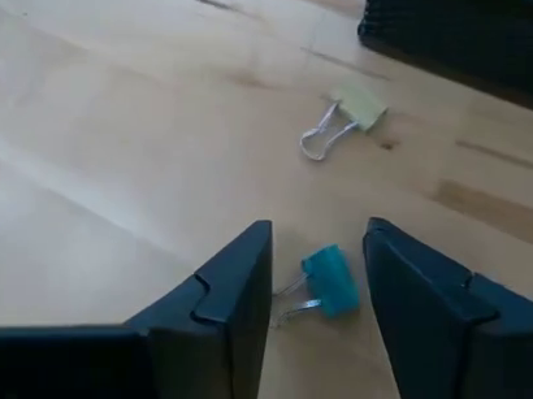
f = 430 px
The off-center distance of the pale yellow binder clip located at x=345, y=120 from the gripper centerline is six millimetres to the right.
To point right at the small teal binder clip located at x=329, y=282, I need to shift one millimetre to the right and nine millimetres down.
The pale yellow binder clip located at x=345, y=120 lies ahead of the gripper tips, along the gripper axis, by twenty millimetres.
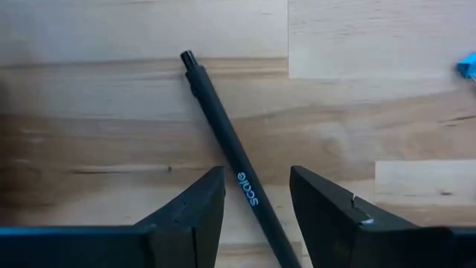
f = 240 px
The off-center distance of the dark pen located at x=215, y=112 from the gripper centerline is twenty-two millimetres to the left.
The dark pen located at x=215, y=112 lies ahead of the gripper tips, along the gripper axis, by nineteen millimetres.
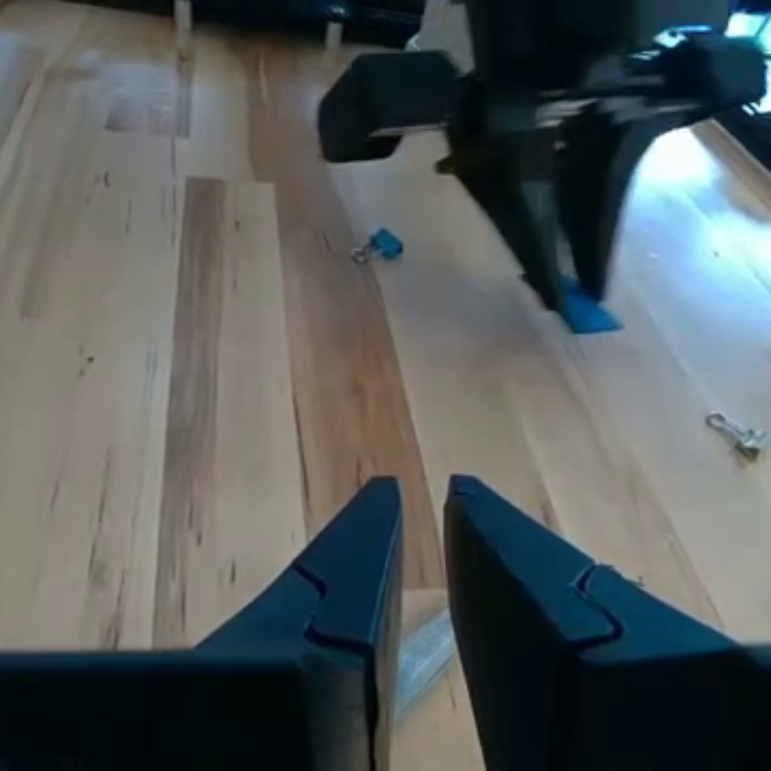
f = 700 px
The off-center distance of the small metal clip located at x=737, y=437 from the gripper centerline is one hundred forty-three millimetres to the right.
The small metal clip located at x=737, y=437 lies ahead of the gripper tips, along the gripper axis, by one hundred sixty-six millimetres.
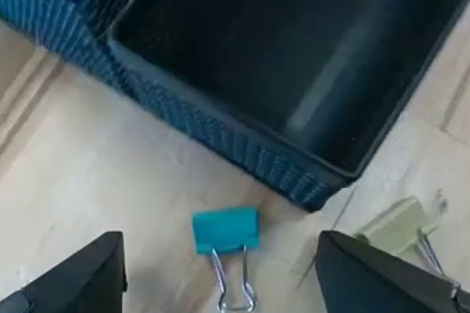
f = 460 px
The off-center distance of the teal binder clip located at x=226, y=249 from the gripper centerline is one millimetre to the left.
